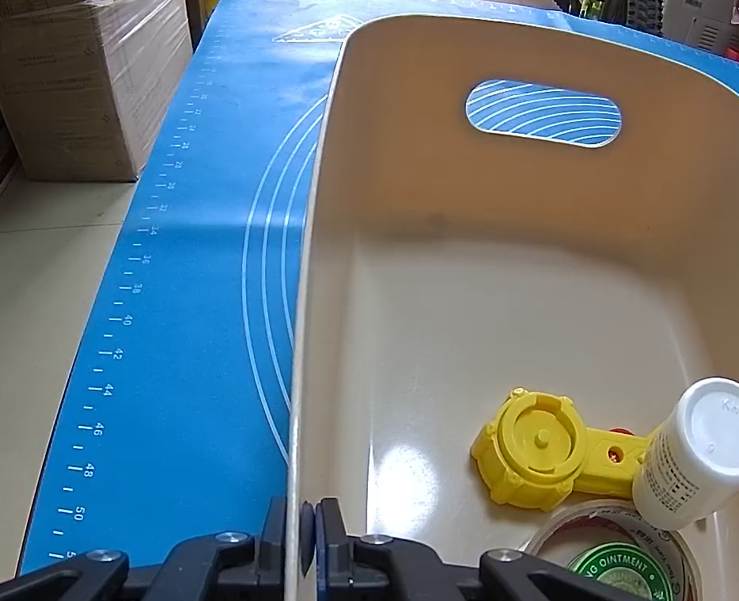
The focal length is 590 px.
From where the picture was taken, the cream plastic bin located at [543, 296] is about 29.5 centimetres away.
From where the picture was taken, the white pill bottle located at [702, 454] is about 16.7 centimetres away.
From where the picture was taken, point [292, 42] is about 44.8 centimetres away.
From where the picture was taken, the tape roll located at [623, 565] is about 19.4 centimetres away.
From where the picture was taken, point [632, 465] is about 21.8 centimetres away.
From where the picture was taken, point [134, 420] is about 23.3 centimetres away.
